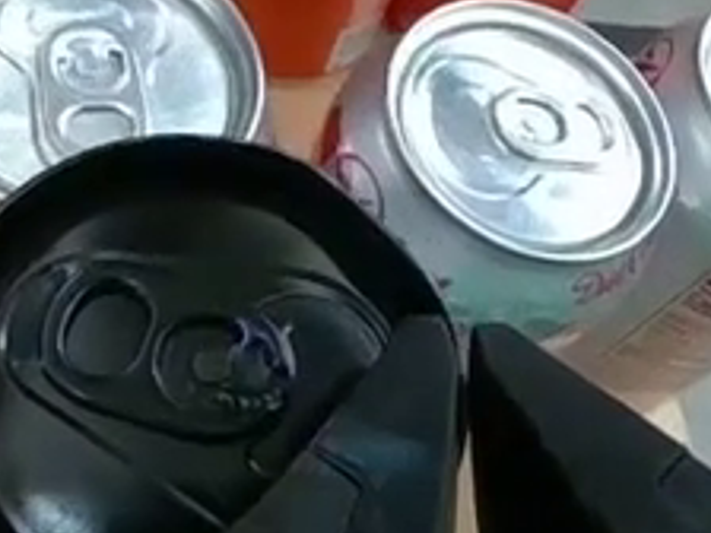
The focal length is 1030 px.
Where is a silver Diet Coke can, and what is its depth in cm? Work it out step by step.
Position in the image: (496, 131)
Edge pixels: (406, 36), (624, 284)
Size in pixels = √((624 - 406)² + (284 - 36)²) = 330 px
Physical size ≈ 5.7 cm
Depth = focal length × physical size / size in pixels = 1030 × 5.7 / 330 = 17.8 cm
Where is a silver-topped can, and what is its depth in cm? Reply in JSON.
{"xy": [74, 49], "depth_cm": 15.8}
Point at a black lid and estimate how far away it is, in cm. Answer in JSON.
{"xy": [172, 302], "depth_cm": 10.7}
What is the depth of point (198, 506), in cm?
9.7
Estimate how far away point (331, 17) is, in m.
0.287
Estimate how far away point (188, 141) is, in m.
0.115
